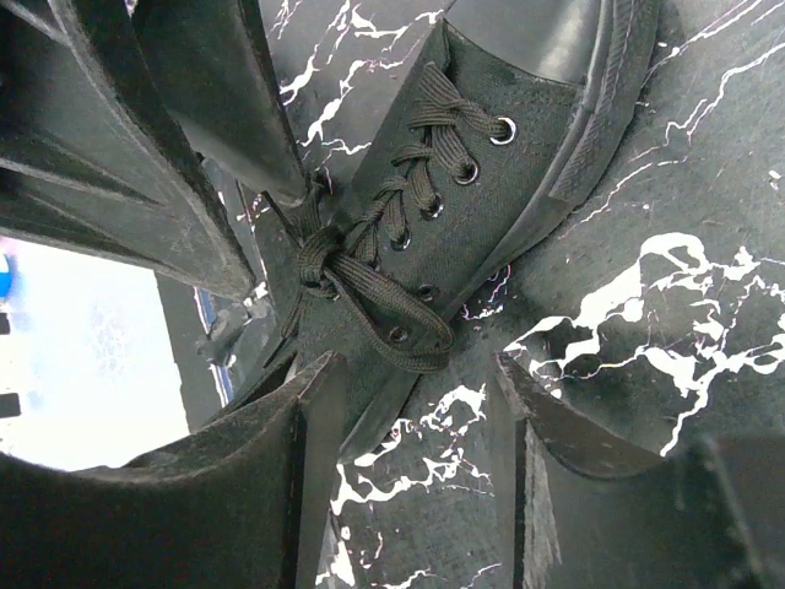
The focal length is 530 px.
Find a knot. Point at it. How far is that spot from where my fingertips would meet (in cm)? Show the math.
Where the fingertips would meet: pixel (413, 363), depth ≈ 14.9 cm
Knot: pixel (323, 246), depth ≈ 19.4 cm
Ahead = object depth - fingertip depth = 19.4 - 14.9 = 4.5 cm
Right of the fingertips ≈ -3.5 cm
Down from the fingertips ≈ -3.7 cm
Straight-line distance = sqrt(ahead^2 + right^2 + down^2) = sqrt(4.5^2 + (-3.5)^2 + (-3.7)^2) = 6.8 cm
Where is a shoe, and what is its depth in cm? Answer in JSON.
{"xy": [496, 141], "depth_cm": 16.9}
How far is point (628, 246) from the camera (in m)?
0.187
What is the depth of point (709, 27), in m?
0.172
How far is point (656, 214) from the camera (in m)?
0.181
